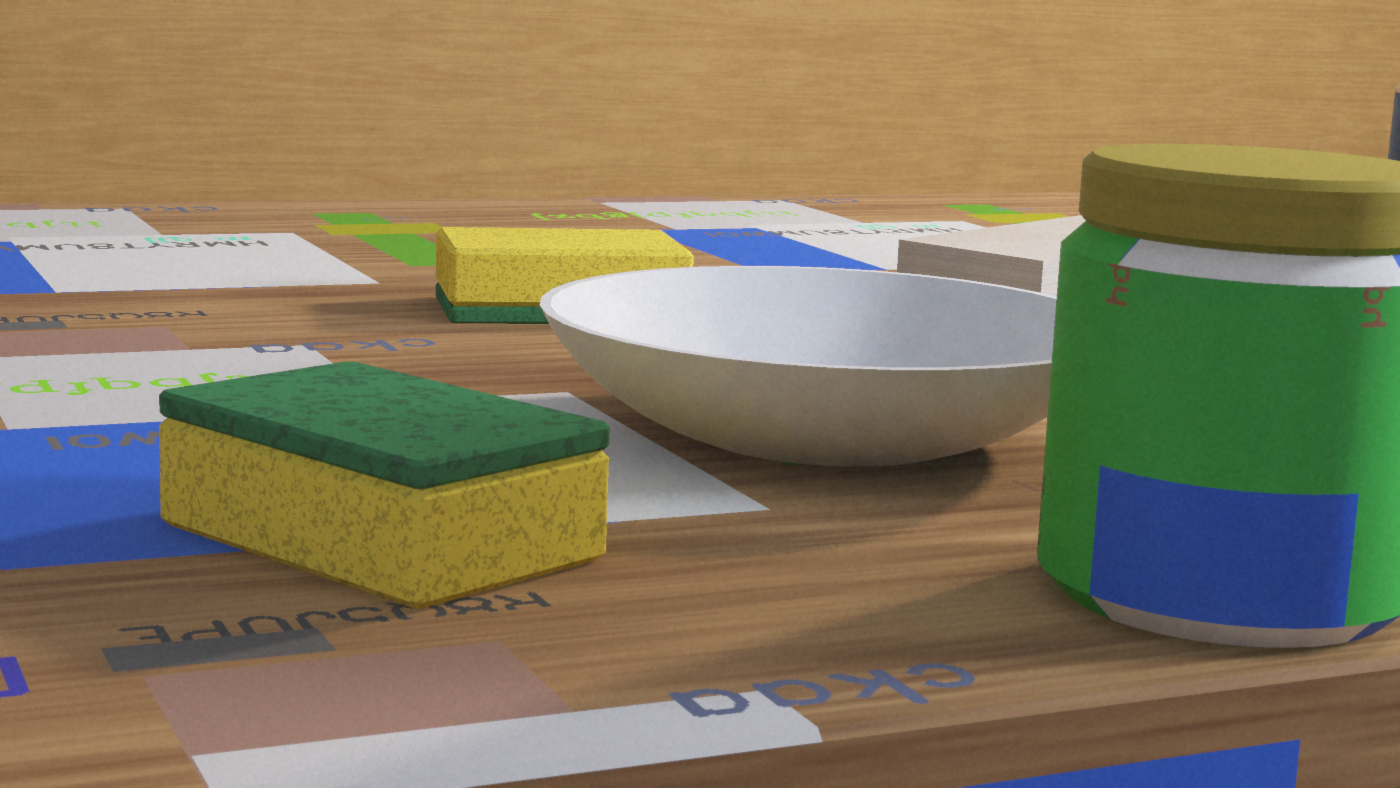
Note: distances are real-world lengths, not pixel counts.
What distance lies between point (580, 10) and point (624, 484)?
109.16 inches

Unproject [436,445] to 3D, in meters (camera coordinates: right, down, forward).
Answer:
(-0.055, 0.011, 0.448)

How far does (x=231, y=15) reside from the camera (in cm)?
308.9

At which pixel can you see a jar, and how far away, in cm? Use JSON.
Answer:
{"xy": [1228, 395], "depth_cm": 42.6}

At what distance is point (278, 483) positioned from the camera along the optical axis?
18.24 inches

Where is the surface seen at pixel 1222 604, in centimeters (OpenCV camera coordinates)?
(10.5, 4.2, 43.4)

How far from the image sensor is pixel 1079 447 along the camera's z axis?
17.75 inches

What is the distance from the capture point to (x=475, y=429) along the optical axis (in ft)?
1.520

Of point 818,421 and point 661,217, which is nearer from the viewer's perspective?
point 818,421

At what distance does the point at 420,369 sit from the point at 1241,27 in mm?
3164

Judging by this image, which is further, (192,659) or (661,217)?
(661,217)

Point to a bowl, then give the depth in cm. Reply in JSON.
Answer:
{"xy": [815, 332], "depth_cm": 67.4}

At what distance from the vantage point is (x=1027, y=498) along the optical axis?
1.812 ft

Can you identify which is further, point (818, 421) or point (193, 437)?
point (818, 421)

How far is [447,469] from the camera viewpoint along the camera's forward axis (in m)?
0.439

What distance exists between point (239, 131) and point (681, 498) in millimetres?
2703

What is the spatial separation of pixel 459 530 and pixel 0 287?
41.2cm

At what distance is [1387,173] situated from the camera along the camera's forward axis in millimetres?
439

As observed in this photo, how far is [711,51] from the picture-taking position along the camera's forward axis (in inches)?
131.15
